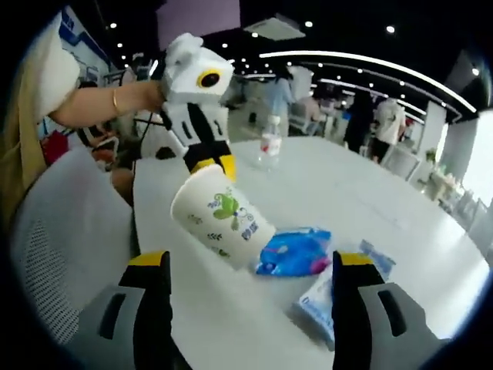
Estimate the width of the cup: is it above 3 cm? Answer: yes
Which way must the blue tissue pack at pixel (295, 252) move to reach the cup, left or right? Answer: left
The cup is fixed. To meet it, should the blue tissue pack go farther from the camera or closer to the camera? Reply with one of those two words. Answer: closer
